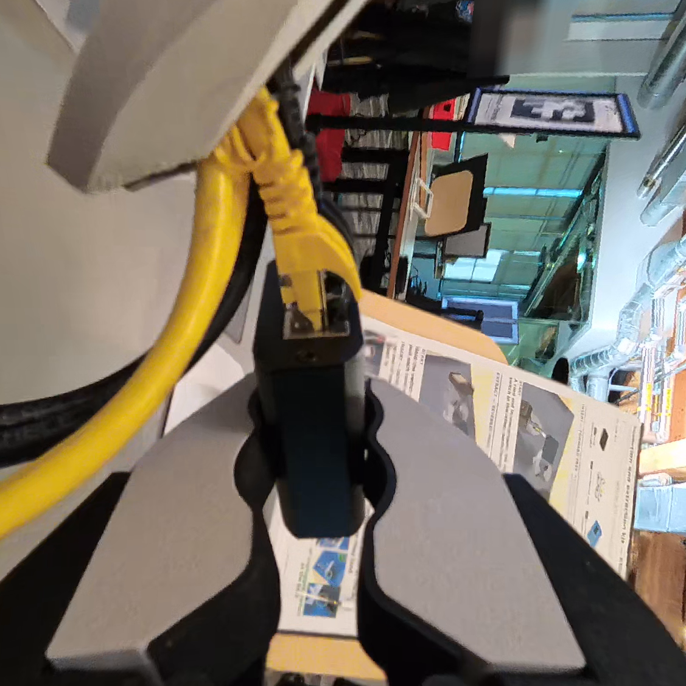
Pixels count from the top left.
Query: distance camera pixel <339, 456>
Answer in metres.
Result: ~0.099 m
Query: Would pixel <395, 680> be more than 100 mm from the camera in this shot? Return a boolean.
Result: false
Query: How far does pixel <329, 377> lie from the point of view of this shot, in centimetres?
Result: ~8.9 cm
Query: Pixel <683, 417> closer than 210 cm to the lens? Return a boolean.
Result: false
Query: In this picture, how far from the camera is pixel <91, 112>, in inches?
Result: ~2.6 in
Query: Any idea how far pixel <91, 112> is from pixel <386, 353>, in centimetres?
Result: ~41.2 cm
